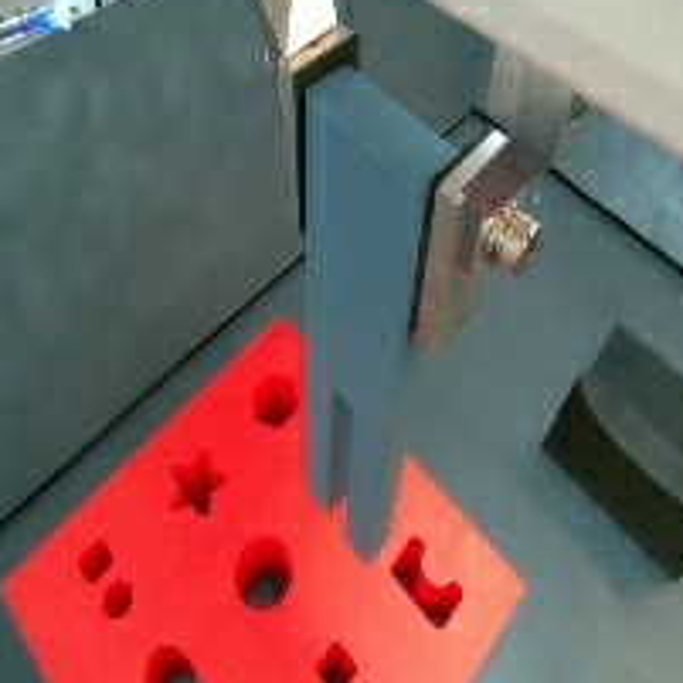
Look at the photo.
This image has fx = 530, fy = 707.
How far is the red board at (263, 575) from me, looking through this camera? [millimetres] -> around 361 millimetres
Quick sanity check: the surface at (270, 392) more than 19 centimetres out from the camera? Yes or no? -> yes
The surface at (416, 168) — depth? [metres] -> around 0.115 metres
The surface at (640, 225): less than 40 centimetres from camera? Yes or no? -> no
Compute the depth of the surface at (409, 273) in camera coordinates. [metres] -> around 0.125 metres
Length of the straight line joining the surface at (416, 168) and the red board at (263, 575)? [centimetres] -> around 29.6 centimetres
